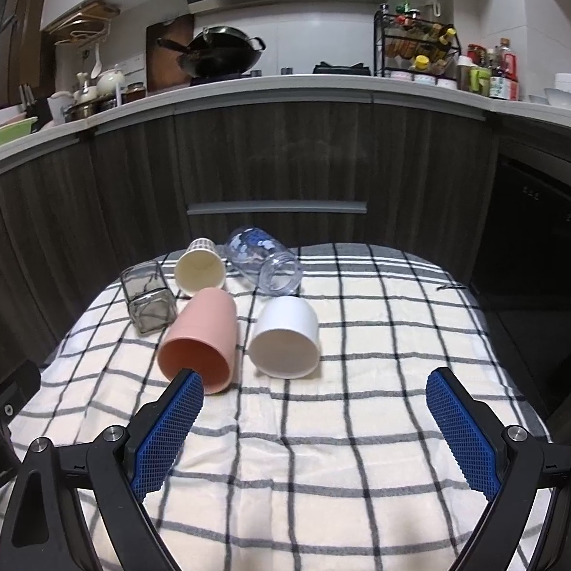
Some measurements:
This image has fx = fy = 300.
If you packed items into a bag while scanning the picture left to right, would the cream cup @ (199, 266) go in after the white cup @ (286, 338)? -> no
To avoid crossing, the arm entering from the image's right edge should take which object, the cream cup @ (199, 266) or the white cup @ (286, 338)? -> the white cup
Is the sign of range_to(the white cup @ (286, 338)) minus range_to(the cream cup @ (199, 266)) positive or negative? -> negative
